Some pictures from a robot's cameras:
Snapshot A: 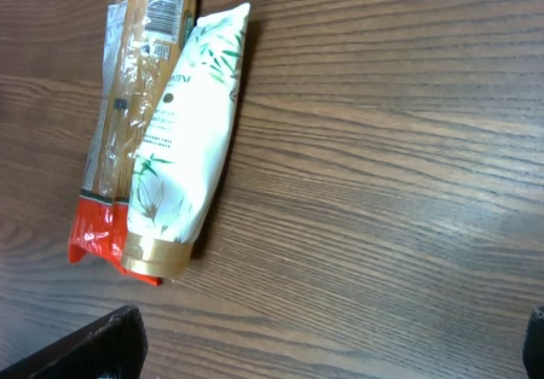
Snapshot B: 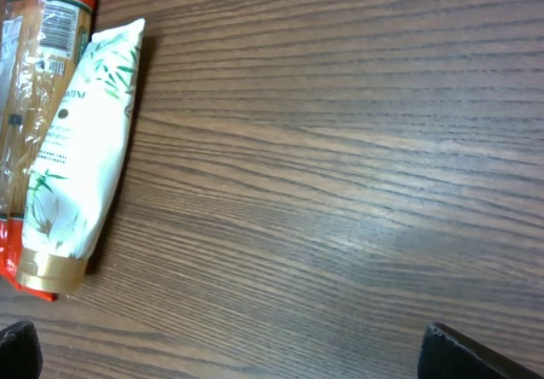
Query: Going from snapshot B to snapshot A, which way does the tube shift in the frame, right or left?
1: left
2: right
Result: 2: right
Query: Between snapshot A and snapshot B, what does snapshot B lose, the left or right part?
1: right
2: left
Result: 2: left
